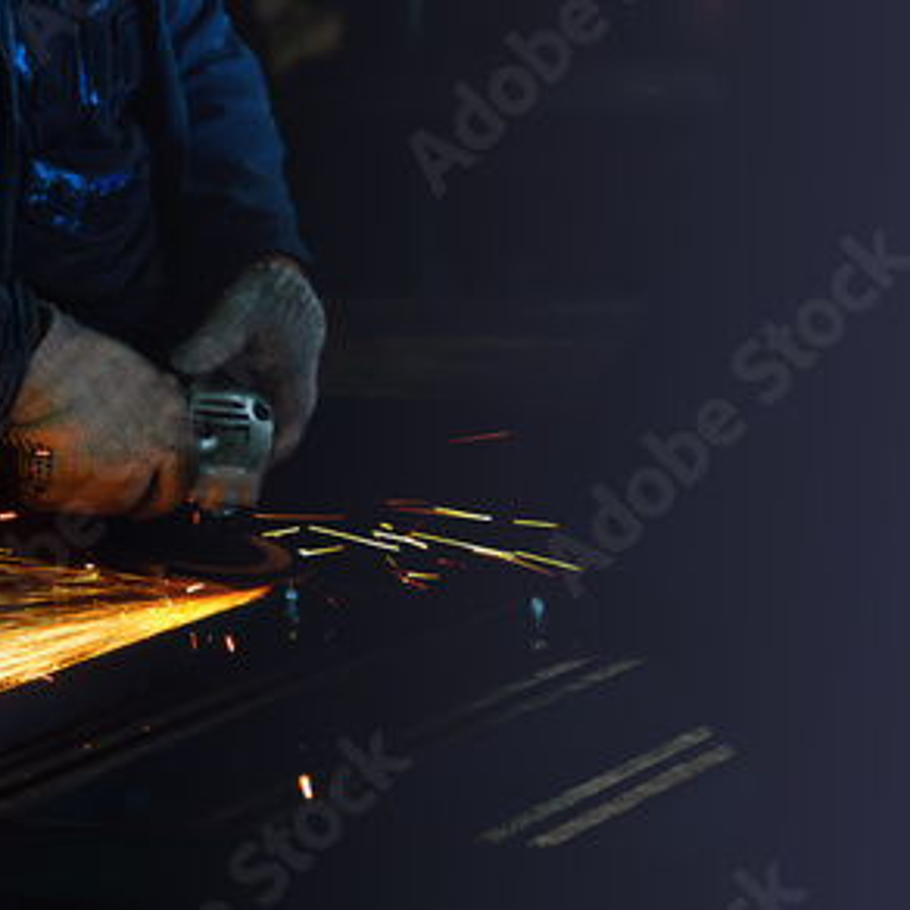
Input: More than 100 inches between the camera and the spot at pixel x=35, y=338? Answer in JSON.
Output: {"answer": false}
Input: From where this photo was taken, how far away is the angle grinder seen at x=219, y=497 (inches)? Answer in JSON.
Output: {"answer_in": 52.9}
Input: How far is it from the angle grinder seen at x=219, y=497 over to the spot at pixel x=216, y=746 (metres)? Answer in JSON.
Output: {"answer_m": 0.239}
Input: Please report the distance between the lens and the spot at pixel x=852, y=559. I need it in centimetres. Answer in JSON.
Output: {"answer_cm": 145.9}
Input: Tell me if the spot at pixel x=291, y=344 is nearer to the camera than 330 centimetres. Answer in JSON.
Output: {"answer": true}
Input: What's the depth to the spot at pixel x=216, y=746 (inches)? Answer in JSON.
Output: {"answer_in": 44.9}
